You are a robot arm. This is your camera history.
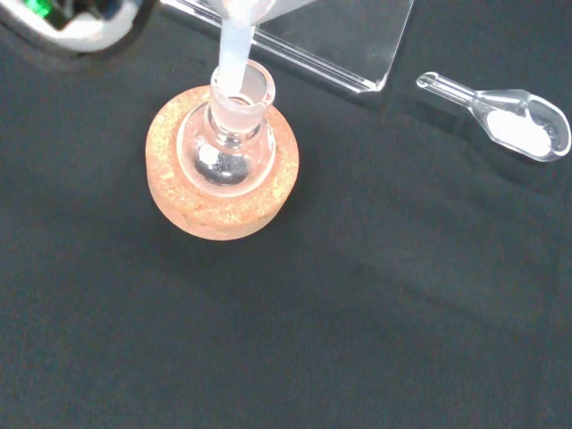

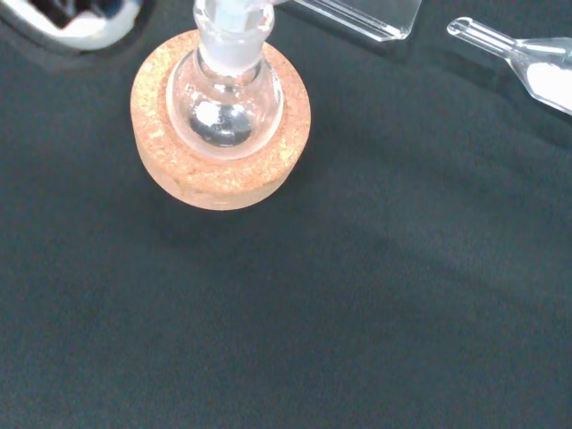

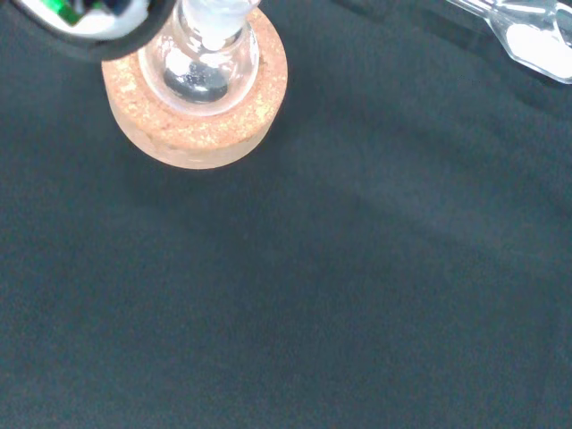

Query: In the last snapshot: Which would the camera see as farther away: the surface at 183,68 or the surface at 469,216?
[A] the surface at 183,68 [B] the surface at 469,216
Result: B
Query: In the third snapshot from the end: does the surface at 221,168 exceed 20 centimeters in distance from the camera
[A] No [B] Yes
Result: B
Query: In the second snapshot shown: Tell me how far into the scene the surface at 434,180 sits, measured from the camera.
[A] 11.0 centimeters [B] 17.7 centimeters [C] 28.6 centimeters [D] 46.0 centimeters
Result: C
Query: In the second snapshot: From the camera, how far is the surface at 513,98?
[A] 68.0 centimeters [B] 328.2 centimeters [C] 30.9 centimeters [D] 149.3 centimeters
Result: C
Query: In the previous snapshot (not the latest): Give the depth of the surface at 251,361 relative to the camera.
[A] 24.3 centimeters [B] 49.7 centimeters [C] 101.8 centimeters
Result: A
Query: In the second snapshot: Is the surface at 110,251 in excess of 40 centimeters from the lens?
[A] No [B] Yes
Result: A
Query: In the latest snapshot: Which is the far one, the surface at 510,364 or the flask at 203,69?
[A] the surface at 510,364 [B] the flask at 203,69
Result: A
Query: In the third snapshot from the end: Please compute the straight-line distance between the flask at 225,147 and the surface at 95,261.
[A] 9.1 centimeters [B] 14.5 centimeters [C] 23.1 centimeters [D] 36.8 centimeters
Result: A
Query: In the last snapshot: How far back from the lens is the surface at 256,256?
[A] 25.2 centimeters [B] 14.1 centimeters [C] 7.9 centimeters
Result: A
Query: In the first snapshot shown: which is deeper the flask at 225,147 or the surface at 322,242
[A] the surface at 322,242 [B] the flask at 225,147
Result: A
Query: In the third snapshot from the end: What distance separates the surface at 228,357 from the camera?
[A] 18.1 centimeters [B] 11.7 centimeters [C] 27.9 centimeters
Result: C
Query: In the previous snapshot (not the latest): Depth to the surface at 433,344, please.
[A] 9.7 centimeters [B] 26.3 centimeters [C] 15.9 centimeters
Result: B
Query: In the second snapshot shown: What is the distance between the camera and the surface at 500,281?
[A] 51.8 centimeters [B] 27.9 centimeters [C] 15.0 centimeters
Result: B
